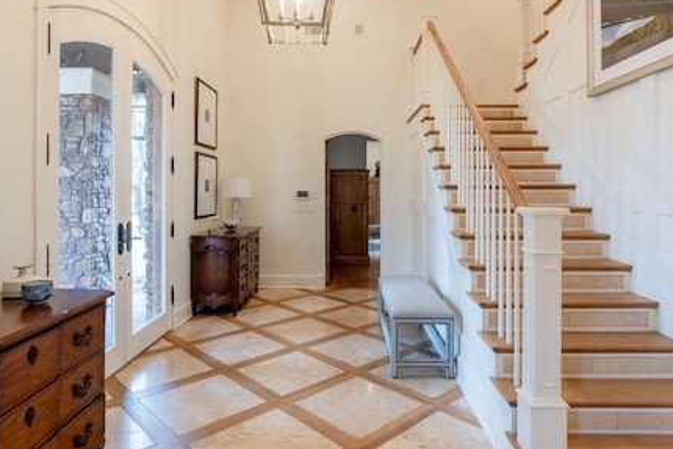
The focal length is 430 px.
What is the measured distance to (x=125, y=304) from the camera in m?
3.56

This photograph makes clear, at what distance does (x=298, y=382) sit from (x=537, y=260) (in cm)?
205

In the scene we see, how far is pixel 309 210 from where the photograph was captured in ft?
21.1

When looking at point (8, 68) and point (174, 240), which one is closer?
point (8, 68)

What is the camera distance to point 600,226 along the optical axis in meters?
3.50

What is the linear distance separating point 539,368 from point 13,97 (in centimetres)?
298

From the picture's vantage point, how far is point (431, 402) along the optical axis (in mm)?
3033

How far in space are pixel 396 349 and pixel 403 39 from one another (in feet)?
15.0

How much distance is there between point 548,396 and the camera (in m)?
2.09

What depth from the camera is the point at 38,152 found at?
2.48 metres

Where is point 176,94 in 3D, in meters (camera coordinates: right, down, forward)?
(-1.63, -1.33, 4.34)

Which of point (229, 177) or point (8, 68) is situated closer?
point (8, 68)

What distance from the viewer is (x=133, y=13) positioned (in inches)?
135

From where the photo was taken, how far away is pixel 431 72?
4668mm

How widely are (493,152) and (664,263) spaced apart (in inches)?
51.7

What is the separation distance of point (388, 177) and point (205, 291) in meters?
2.94

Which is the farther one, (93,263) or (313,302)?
(313,302)

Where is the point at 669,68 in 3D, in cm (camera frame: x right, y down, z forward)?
(208, -99, 262)

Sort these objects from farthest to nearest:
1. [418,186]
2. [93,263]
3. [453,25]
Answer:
[453,25]
[418,186]
[93,263]

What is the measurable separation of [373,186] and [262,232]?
5.42 m

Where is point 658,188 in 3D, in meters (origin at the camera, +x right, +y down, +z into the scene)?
(2.10, -0.24, 2.79)

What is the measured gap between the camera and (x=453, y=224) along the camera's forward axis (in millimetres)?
3552

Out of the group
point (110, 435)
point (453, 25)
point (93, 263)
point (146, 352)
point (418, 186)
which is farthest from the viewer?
point (453, 25)
